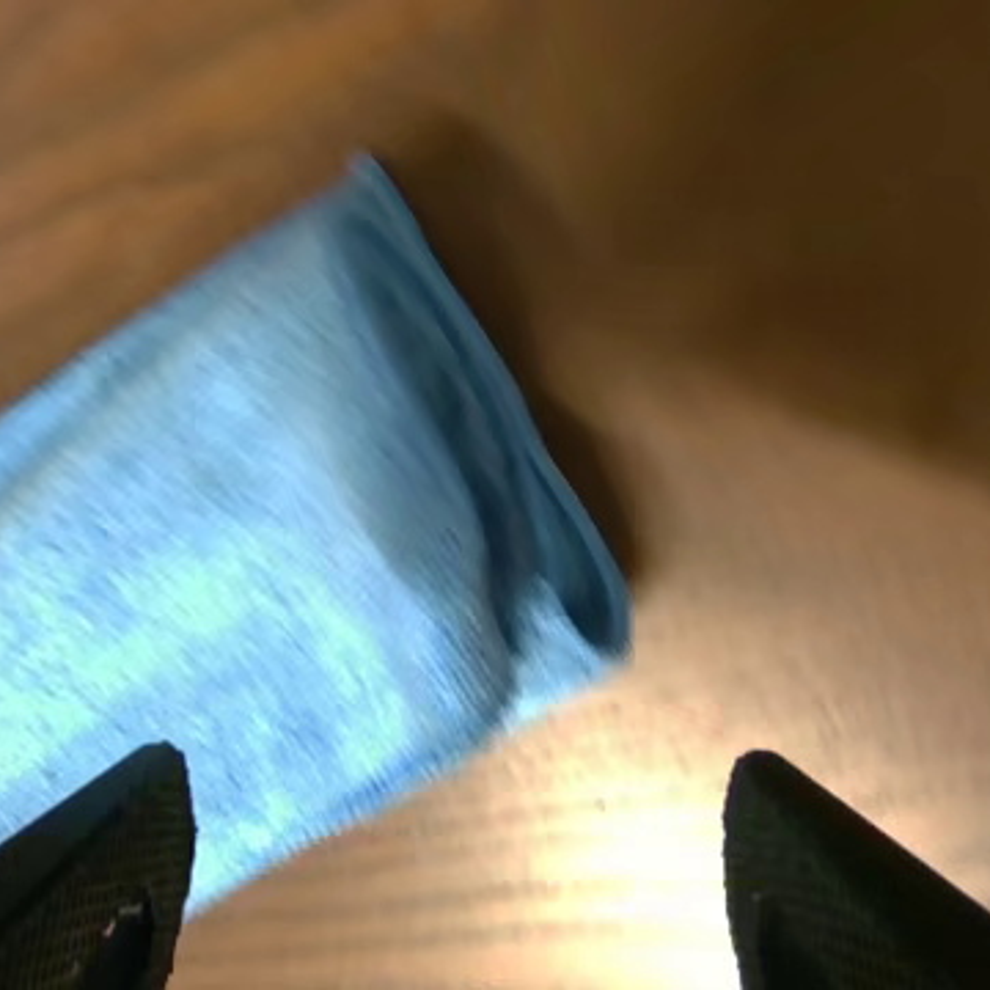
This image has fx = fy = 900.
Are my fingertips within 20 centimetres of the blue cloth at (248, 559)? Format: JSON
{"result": true}
